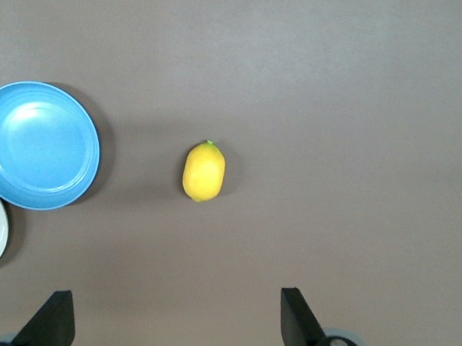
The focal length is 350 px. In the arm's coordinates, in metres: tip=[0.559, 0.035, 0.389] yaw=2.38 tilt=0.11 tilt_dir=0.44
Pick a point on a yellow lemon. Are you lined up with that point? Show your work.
Yellow lemon: pixel (204, 171)
Going straight down, the gripper lands at: (200, 157)
Gap right in the picture: about 0.005 m
Gap up in the picture: about -0.018 m
Picture right, in the arm's axes = (cos(yaw), sin(yaw)) = (cos(2.38), sin(2.38)) = (-0.724, 0.690)
Picture up, in the arm's axes = (-sin(yaw), cos(yaw)) = (-0.690, -0.724)
Move = gap right * picture right + gap up * picture up = 0.005 * (-0.724, 0.690) + (-0.018) * (-0.690, -0.724) = (0.009, 0.016) m
Target = tip + move = (0.559, 0.035) + (0.009, 0.016) = (0.568, 0.051) m
Length of the move = sqrt(0.009^2 + 0.016^2) = 0.018 m
Lined up (within 0.02 m)? 0.018 < 0.02, so yes
